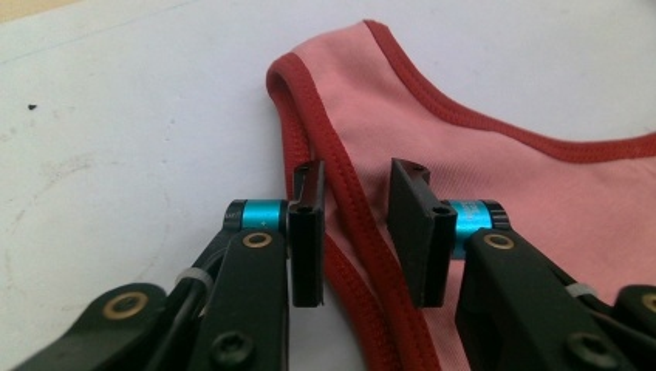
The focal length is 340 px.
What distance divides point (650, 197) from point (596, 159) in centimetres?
2.1

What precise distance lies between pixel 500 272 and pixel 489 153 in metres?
0.06

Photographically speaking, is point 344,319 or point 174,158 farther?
point 174,158

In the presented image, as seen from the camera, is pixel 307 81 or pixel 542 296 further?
pixel 307 81

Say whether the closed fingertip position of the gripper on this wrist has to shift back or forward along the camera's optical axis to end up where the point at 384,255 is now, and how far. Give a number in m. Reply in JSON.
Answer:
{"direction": "back", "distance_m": 0.021}

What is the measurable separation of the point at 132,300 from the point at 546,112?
0.16 metres

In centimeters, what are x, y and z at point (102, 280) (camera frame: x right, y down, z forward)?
(-6.8, 2.9, 10.1)

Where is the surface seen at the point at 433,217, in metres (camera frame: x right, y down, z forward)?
(0.023, 0.007, 0.073)

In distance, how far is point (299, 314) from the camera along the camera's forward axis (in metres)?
0.10

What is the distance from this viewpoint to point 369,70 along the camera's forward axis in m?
0.13

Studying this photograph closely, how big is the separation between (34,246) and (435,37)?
17.7 centimetres

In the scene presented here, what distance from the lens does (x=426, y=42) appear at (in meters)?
0.15

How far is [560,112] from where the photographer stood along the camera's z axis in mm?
139

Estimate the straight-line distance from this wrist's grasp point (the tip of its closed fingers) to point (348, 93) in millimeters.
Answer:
43

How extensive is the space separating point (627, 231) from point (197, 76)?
0.563 feet

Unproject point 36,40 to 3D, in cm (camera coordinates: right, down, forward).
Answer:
(-12.8, -6.3, 14.7)

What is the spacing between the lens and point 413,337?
8.9cm

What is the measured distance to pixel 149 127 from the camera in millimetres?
127

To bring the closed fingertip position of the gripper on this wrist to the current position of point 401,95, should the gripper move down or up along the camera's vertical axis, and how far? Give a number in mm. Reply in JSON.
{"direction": "up", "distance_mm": 42}

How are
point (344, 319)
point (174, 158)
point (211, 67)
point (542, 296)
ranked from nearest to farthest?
point (542, 296)
point (344, 319)
point (174, 158)
point (211, 67)

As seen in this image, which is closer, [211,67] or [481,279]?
[481,279]

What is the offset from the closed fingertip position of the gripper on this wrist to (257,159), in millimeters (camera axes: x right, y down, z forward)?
(-36, -16, 10)

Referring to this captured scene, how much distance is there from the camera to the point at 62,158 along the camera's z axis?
0.12 metres

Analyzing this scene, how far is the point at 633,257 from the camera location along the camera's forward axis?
110 millimetres

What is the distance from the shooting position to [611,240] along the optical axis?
11.3cm

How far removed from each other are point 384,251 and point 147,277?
72mm

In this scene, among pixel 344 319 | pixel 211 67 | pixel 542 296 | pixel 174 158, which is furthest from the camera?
pixel 211 67
